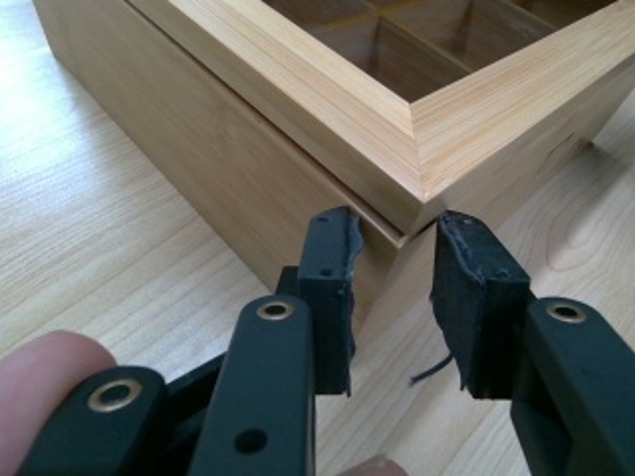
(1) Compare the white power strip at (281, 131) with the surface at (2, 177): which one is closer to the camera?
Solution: I can't spot any white power strip.
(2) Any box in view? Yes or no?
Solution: Yes.
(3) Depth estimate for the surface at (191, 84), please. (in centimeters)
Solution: 13.8 cm.
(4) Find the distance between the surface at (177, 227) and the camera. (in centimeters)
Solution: 18.7 cm.
